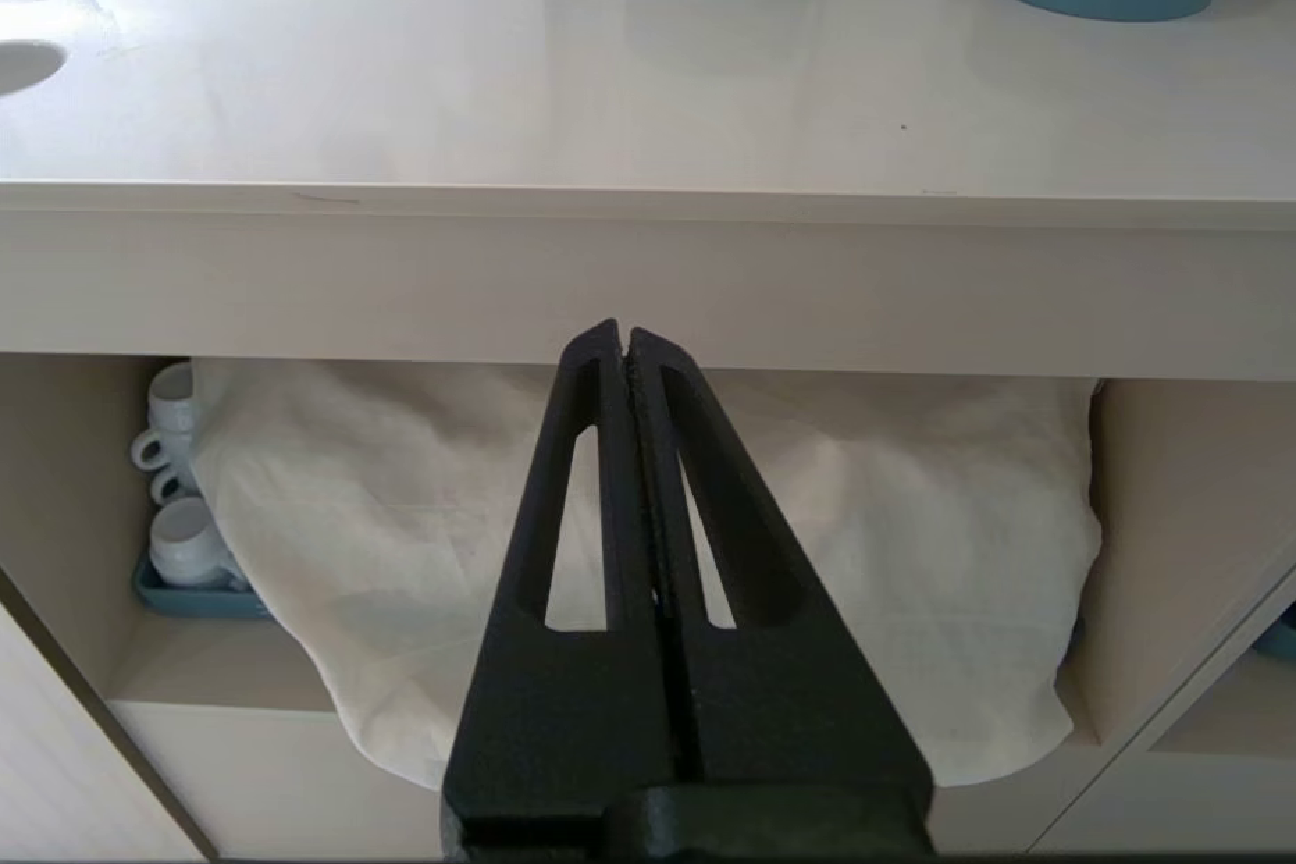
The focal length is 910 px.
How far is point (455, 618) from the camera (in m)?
0.732
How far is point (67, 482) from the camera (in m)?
0.686
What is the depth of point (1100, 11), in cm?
48.9
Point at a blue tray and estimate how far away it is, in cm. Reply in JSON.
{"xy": [232, 604], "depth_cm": 78.1}
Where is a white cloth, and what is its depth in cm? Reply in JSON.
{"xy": [362, 458], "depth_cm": 70.7}
